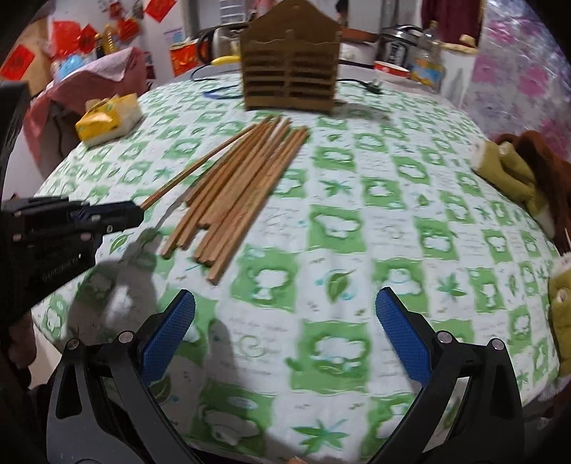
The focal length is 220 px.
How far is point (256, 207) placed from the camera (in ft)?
0.58

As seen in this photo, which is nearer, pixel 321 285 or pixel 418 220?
pixel 321 285

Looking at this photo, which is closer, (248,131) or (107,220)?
(107,220)

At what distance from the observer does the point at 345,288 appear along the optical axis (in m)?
0.14

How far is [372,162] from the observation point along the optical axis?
222 mm

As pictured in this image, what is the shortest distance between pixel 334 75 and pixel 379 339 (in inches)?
12.49

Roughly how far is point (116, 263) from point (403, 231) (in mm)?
242

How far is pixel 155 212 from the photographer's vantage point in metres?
0.18

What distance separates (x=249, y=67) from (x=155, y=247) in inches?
10.91

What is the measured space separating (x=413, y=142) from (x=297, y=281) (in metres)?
0.26

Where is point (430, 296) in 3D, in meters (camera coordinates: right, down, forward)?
(0.103, 0.049, 0.127)

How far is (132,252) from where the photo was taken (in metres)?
0.15

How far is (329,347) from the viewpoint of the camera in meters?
0.11

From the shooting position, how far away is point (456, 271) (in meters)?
0.14

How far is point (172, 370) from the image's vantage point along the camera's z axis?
9.9 centimetres

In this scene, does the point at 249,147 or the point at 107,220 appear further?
the point at 249,147

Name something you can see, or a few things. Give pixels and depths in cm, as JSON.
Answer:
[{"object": "holder", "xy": [291, 53], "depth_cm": 23.5}]

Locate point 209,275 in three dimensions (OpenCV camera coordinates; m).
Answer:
(-0.052, 0.031, 0.139)
